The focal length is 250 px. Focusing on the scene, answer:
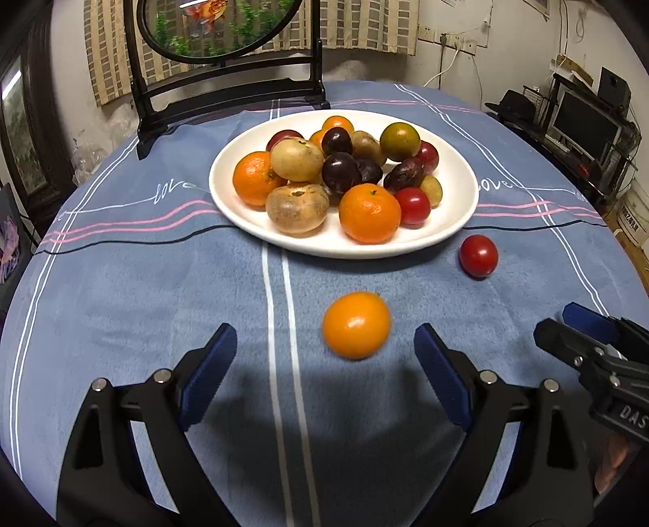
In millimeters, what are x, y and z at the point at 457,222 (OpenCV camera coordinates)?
(92, -24, 155)

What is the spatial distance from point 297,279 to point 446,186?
0.572 ft

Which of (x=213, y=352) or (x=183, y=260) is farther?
(x=183, y=260)

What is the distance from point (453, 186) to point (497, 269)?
93 mm

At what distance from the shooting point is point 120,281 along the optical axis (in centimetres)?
15.9

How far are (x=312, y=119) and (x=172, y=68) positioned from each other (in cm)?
85.7

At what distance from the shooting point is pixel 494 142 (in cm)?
32.0

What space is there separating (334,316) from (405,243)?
61 mm

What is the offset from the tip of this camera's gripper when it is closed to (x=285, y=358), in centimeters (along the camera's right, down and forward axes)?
(-2.2, 2.2, 0.1)

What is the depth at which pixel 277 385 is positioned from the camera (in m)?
0.121

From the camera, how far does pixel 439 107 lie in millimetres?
406

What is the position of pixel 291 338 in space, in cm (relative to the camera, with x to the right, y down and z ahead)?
(-1.9, 4.7, 14.0)

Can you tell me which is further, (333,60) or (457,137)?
(333,60)

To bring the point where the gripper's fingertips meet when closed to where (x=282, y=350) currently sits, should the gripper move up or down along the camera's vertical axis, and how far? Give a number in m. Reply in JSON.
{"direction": "down", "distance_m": 0.019}

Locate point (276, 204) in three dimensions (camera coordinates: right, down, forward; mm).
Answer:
(-33, -36, 166)

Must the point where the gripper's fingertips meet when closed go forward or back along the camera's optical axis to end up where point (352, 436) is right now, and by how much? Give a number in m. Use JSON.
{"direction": "back", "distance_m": 0.028}

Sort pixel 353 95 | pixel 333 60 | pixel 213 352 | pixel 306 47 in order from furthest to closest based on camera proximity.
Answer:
pixel 333 60
pixel 306 47
pixel 353 95
pixel 213 352

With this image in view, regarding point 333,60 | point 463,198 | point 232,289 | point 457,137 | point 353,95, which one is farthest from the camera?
point 333,60

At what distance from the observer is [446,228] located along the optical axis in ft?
0.521

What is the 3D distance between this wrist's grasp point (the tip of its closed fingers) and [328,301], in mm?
23

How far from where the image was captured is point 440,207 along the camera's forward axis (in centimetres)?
20.4

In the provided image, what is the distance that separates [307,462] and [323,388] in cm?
4.3

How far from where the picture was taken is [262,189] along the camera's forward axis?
0.598 feet

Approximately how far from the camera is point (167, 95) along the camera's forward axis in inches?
30.67

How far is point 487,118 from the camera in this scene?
404 mm

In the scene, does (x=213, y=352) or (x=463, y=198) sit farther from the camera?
(x=463, y=198)
